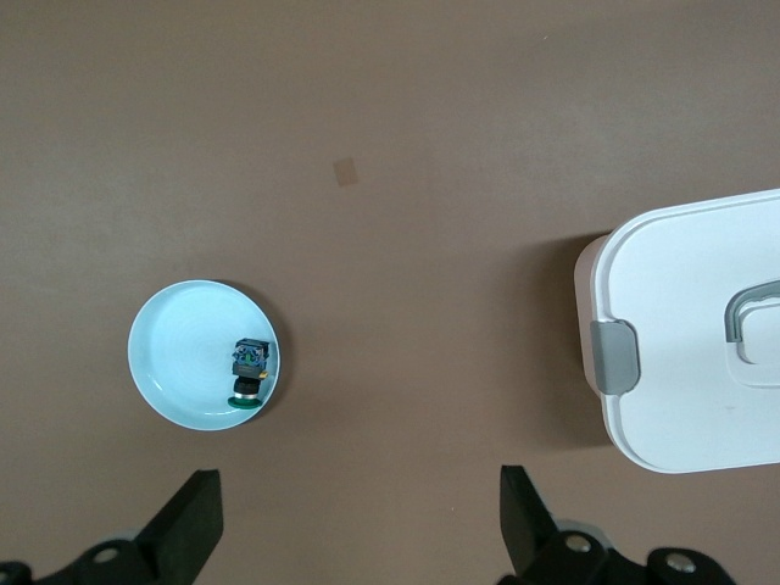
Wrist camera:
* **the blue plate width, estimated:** 7.3 in
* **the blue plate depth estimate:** 22.7 in
